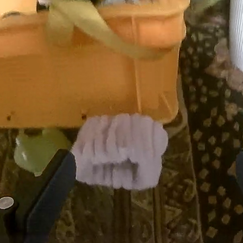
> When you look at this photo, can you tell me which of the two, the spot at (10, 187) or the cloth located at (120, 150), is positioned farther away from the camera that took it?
The spot at (10, 187).
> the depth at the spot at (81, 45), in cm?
17.3 centimeters.
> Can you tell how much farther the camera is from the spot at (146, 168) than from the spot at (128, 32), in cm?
4.0 centimeters.
